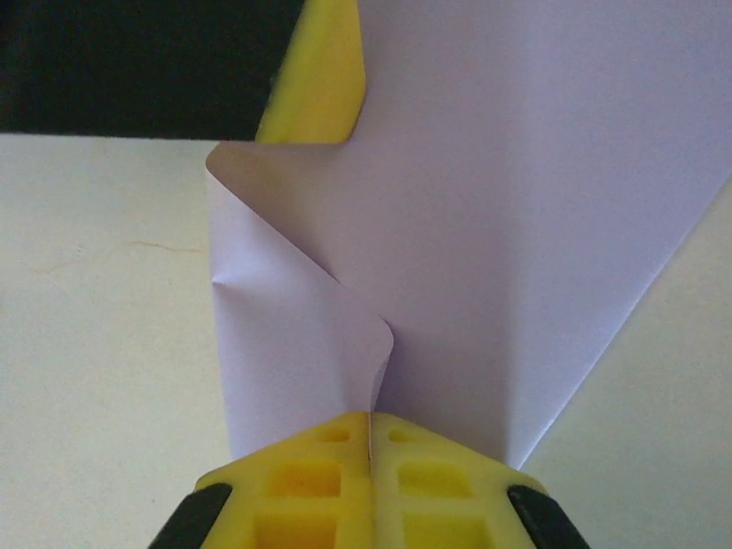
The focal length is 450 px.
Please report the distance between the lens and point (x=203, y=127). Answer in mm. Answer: 65 mm
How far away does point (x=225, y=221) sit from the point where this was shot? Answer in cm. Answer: 12.0 cm
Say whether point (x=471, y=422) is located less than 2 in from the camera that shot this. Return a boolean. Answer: false
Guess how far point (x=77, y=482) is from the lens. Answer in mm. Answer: 133 mm
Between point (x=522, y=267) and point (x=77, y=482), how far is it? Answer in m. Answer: 0.141 m
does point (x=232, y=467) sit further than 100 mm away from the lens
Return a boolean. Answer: false
